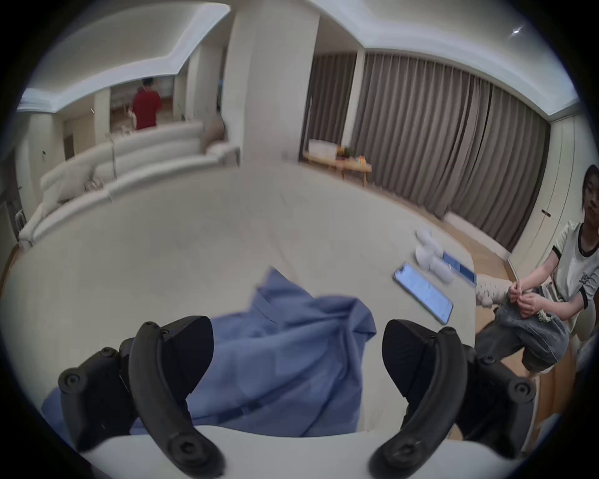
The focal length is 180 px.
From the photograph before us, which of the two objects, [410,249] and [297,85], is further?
[297,85]

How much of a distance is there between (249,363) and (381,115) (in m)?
3.309

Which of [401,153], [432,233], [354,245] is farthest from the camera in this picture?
[401,153]

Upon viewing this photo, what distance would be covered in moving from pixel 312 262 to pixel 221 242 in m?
0.193

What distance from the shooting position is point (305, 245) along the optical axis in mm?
385

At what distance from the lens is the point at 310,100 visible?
286.8 centimetres

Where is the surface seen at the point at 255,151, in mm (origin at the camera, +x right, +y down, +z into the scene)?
(-462, -933, 1665)

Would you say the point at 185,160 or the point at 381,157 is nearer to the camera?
the point at 185,160

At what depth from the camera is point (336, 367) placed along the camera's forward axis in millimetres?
186

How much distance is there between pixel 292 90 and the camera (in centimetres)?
150.1

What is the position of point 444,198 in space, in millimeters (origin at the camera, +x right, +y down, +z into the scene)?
(2162, -621, 2028)

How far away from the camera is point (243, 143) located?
1.519 meters

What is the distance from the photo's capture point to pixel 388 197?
8.450 feet

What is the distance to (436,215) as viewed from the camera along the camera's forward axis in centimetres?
221.2

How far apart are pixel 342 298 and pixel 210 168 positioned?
1.715 metres

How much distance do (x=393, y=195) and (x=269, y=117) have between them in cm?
228.1

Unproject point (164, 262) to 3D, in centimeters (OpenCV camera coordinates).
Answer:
(-26.1, 4.3, 27.6)

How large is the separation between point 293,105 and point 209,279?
2107mm

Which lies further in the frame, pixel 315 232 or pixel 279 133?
pixel 279 133

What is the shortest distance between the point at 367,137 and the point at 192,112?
3.194 meters

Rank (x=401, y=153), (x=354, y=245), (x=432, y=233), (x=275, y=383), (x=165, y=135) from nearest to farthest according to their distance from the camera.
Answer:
(x=275, y=383) < (x=354, y=245) < (x=432, y=233) < (x=165, y=135) < (x=401, y=153)

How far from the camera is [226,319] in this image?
8.57 inches

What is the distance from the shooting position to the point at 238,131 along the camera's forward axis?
4.887 feet
